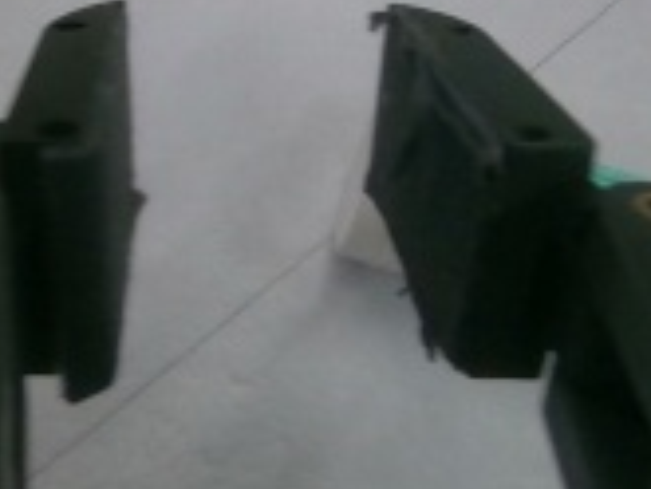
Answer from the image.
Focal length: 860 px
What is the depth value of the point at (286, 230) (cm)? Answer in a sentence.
Looking through the camera, the point at (286, 230) is about 14.8 cm away.

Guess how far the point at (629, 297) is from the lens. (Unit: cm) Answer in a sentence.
In camera coordinates, the point at (629, 297) has a depth of 7.5 cm.

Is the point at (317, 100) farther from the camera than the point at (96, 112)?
yes

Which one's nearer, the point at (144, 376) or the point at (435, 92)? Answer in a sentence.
Looking at the point at (144, 376) and the point at (435, 92), the camera sits closer to the point at (435, 92).

